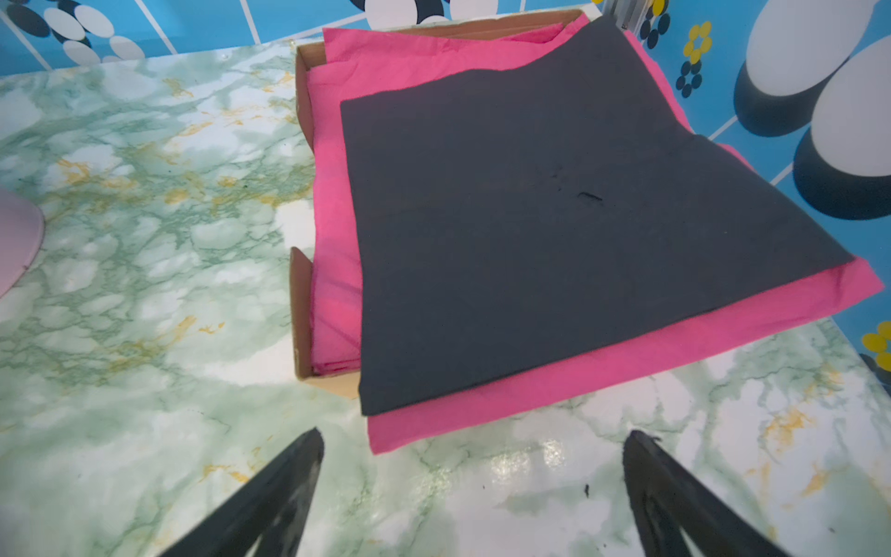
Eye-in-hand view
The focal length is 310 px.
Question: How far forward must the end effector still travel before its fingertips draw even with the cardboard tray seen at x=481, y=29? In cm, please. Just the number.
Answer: 21.0

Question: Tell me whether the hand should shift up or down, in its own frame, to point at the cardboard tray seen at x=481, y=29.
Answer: up

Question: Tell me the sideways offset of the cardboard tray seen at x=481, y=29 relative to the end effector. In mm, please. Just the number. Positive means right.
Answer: 10

